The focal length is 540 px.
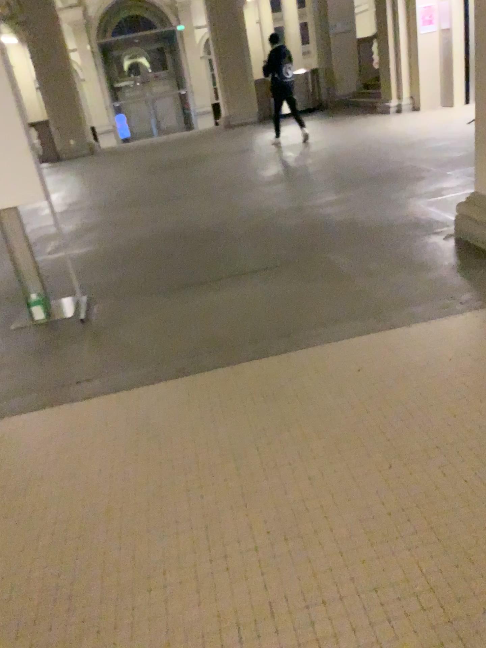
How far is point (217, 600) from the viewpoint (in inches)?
55.3

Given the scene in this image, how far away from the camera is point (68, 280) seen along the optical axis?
4.20 meters

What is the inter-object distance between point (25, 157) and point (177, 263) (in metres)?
1.32

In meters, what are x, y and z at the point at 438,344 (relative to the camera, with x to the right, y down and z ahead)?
(0.85, 0.12, 2.37)

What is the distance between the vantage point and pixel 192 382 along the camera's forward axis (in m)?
2.46

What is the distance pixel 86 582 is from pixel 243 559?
45 centimetres

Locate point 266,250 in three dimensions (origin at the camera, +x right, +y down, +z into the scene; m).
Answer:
(0.18, -0.49, 4.02)

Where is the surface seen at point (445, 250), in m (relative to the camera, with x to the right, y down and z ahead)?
(1.30, -0.42, 3.46)

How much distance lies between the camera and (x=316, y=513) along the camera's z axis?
63.4 inches

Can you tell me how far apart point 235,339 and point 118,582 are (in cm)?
145

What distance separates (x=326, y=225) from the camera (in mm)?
4363

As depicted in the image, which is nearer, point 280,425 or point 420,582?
point 420,582

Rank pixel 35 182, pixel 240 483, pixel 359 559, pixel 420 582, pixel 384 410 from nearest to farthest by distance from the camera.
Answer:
1. pixel 420 582
2. pixel 359 559
3. pixel 240 483
4. pixel 384 410
5. pixel 35 182

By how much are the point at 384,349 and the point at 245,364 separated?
2.08 feet

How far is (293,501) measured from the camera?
1.67 m

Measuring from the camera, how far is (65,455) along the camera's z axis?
209 cm

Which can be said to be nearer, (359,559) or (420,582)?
(420,582)

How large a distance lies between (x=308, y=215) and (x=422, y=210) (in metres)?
0.94

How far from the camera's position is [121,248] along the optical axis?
15.5 ft

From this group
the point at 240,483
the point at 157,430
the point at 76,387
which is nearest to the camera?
the point at 240,483

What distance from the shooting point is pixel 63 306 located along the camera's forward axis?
141 inches

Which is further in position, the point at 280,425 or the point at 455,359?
the point at 455,359

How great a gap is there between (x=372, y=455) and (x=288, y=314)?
125 centimetres
